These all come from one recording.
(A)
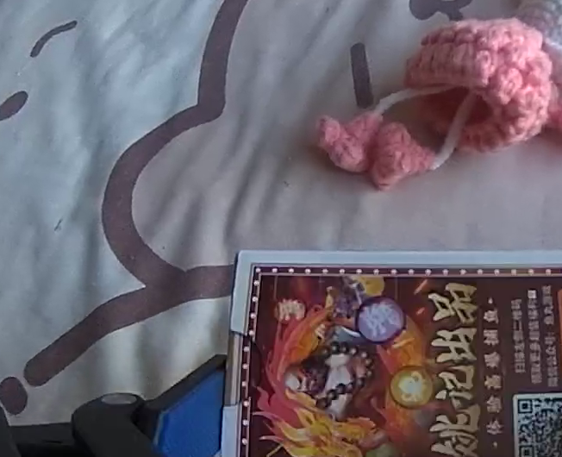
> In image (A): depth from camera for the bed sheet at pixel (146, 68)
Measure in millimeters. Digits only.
279
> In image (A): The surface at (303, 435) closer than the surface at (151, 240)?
yes
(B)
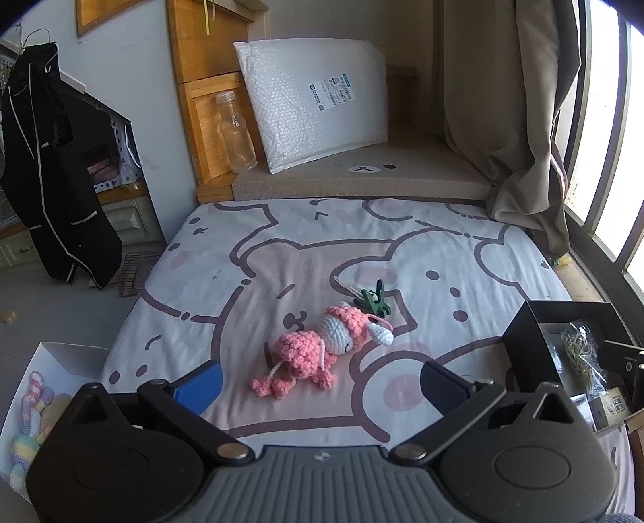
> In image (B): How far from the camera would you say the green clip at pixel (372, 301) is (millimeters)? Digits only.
343
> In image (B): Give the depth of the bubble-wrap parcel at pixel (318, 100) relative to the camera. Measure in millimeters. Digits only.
579
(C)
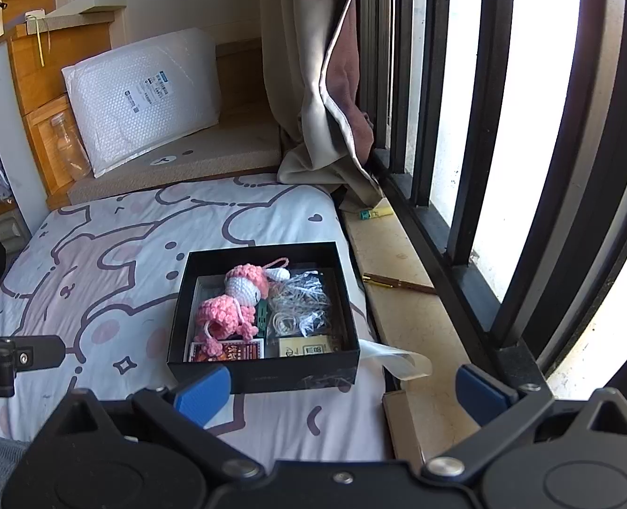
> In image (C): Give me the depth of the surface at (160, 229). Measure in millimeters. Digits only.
615
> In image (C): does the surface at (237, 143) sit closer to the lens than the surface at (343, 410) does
no
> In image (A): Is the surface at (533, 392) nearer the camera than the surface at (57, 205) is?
yes
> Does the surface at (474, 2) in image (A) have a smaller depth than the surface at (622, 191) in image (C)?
no
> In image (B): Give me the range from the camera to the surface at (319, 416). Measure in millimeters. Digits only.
279
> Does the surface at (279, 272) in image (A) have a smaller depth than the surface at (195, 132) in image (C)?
yes
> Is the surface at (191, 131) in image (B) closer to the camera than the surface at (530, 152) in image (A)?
no
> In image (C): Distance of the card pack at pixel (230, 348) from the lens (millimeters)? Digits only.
383
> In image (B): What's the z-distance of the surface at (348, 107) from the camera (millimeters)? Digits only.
629
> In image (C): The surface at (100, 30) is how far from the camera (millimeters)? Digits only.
864
